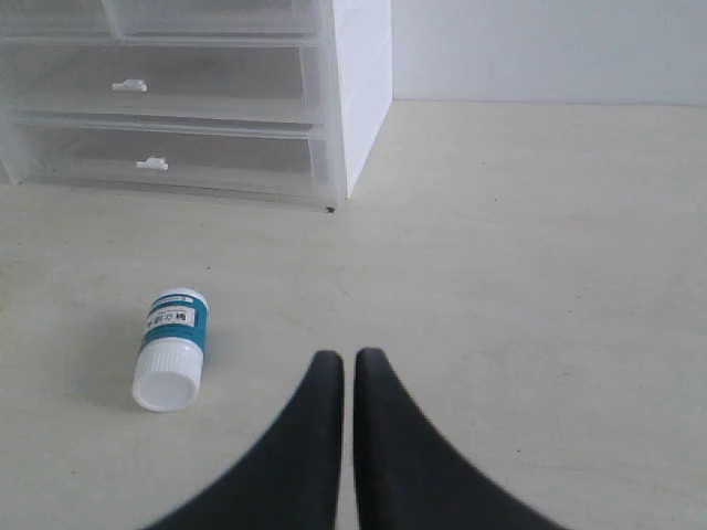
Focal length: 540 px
Operator: Where along the depth axis is point <570, 512>, counting from the camera, in centimeters?
Robot: 25.8 cm.
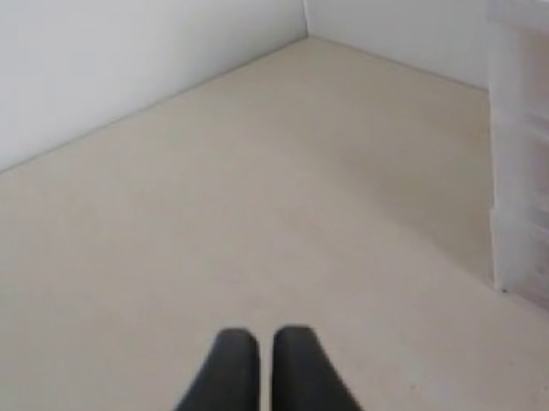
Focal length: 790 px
Operator: Where along the depth axis is point <376, 163>, counting from the camera, in centimeters?
Robot: 84.0 cm.
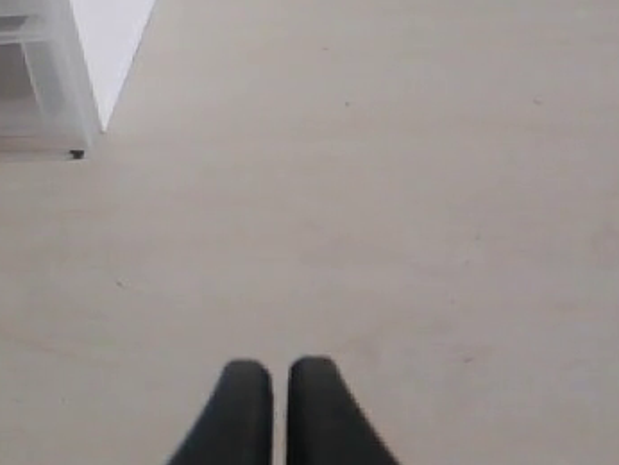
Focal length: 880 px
Operator: Where along the depth axis is point <582, 181>, counting from the camera, in centimeters?
Robot: 42.4 cm.
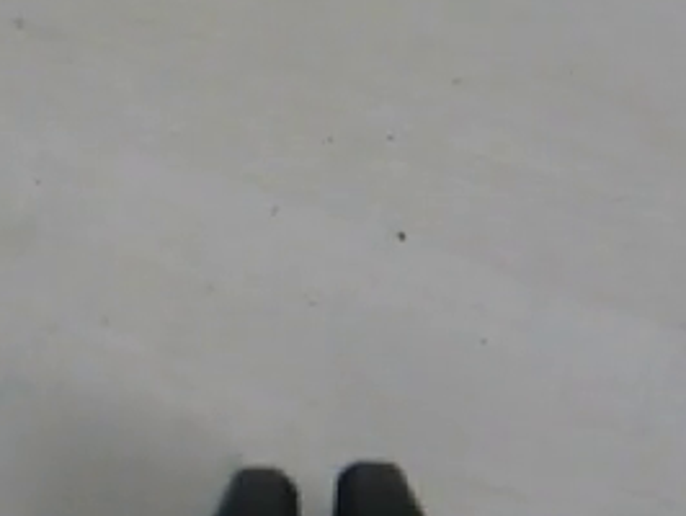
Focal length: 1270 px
Operator: Where along the depth axis is point <81, 156>, counting from the camera, in centimeters?
Robot: 28.9 cm.
